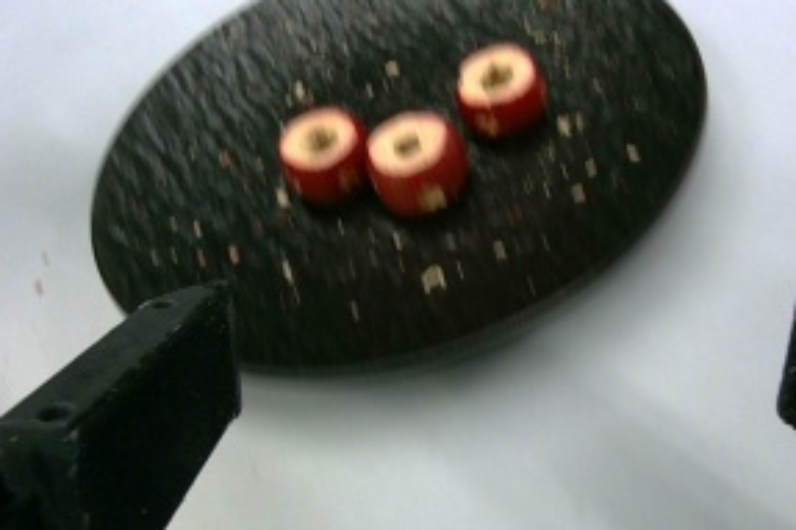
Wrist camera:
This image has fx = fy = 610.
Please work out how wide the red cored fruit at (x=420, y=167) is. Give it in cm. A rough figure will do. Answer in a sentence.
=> The red cored fruit at (x=420, y=167) is roughly 3cm across.
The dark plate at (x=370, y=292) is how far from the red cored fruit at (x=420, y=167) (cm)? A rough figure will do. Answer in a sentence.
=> The segment joining the red cored fruit at (x=420, y=167) and the dark plate at (x=370, y=292) has a length of 4cm.
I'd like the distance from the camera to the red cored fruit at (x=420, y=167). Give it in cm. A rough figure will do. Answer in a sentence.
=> In this image, the depth of the red cored fruit at (x=420, y=167) is roughly 17cm.
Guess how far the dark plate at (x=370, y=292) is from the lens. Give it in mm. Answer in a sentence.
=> Measured from the camera, the dark plate at (x=370, y=292) is 171mm away.
